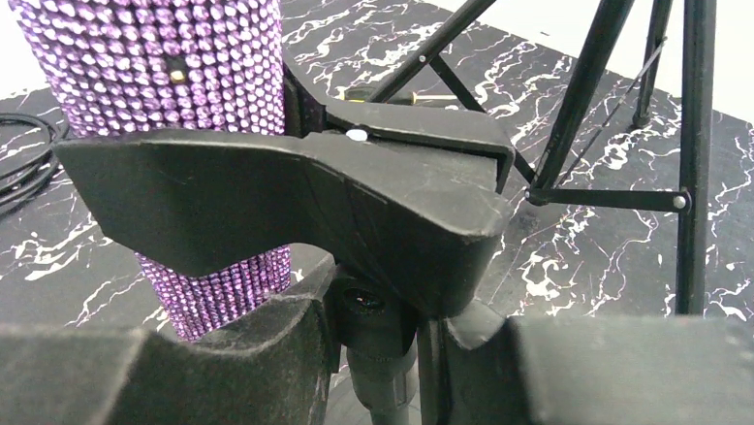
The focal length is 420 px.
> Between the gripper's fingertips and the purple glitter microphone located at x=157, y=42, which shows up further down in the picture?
In the picture, the gripper's fingertips appear further down.
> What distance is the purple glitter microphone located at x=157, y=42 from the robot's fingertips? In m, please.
I estimate 0.098 m.
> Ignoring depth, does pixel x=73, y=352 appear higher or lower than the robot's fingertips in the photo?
Pixel x=73, y=352 is lower in the photo.
